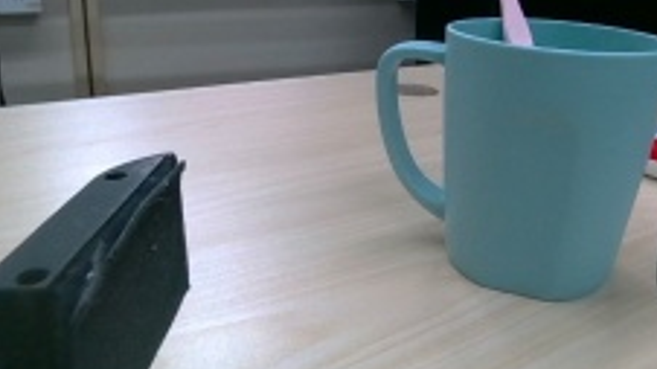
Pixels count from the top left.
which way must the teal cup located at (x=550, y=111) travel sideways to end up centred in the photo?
left
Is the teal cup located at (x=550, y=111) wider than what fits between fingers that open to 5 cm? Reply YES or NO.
YES
